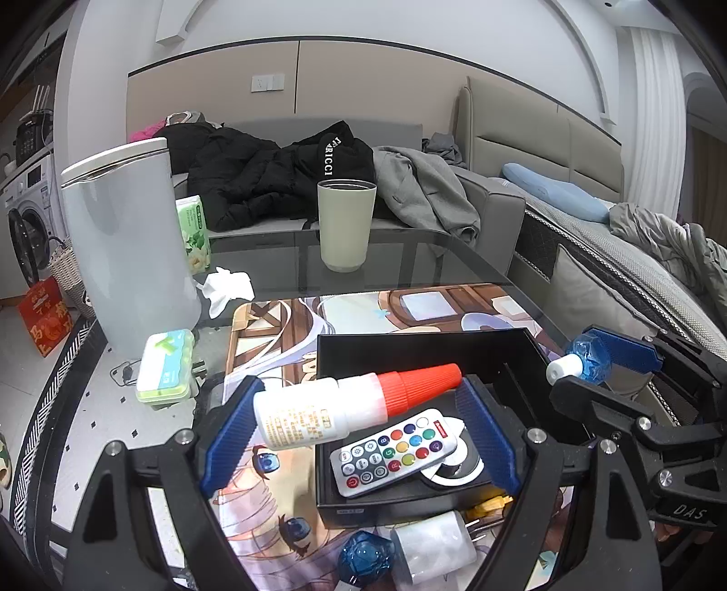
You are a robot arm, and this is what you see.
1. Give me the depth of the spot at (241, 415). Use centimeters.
Approx. 8.8 centimeters
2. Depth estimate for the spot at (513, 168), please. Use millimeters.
Approx. 1178 millimeters
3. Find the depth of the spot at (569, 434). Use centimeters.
Approx. 14.0 centimeters
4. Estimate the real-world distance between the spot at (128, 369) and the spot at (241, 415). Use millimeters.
Approx. 258 millimeters
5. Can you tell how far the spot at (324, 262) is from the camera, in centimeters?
Approx. 42.1 centimeters
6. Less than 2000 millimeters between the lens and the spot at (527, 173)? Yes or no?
Yes
